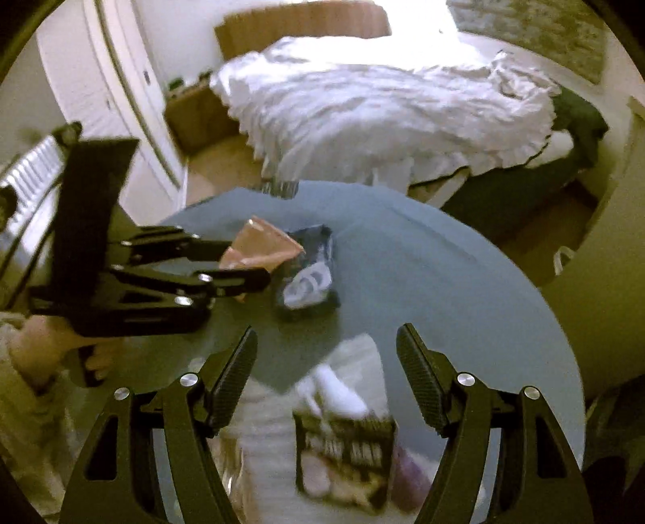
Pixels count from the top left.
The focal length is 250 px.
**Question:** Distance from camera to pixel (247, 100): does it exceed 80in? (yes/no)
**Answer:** no

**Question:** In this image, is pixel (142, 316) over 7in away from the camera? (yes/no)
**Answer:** no

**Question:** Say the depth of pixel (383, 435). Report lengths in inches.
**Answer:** 5.3in from the camera.

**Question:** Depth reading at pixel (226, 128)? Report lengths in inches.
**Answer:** Pixel (226, 128) sits about 62.7in away.

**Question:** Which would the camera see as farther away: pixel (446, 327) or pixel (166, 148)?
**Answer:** The more distant is pixel (166, 148).

